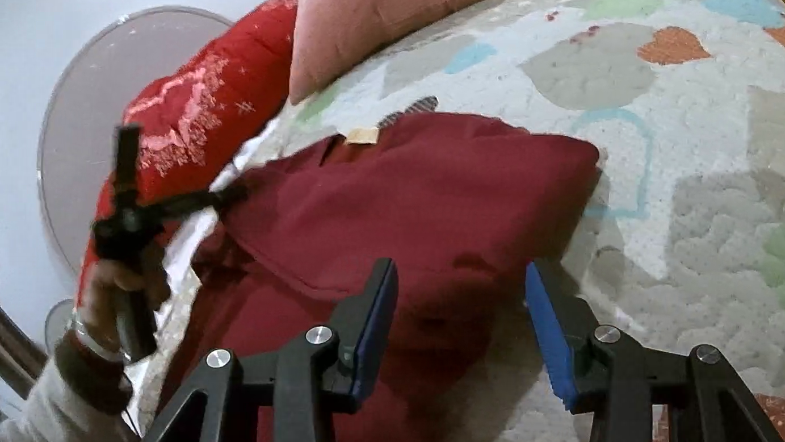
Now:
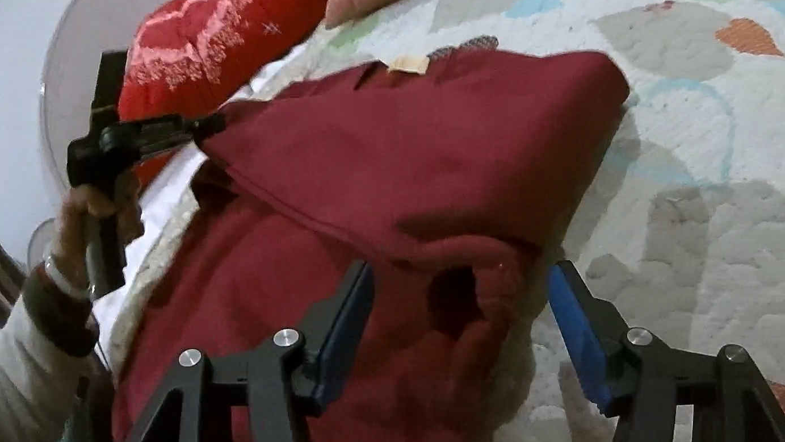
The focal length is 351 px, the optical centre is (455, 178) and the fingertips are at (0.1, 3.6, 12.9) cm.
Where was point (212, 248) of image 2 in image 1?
[216, 322]
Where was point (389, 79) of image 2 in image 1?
[346, 152]
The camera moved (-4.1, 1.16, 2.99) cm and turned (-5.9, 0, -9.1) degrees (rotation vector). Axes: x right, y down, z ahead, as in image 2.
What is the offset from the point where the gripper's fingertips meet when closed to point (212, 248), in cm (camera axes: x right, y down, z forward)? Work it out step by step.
Match in image 1: (216, 322)
Lens distortion: too large to triangulate
Estimated depth ≈ 24.2 cm
Right of the camera ≈ -20.8 cm
Down from the camera ≈ 6.0 cm
From the fingertips = (right, down, depth) - fingertips = (-20.8, 6.0, 24.2) - (0.1, 3.6, 12.9) = (-20.9, 2.4, 11.3) cm
Between the fingers? no
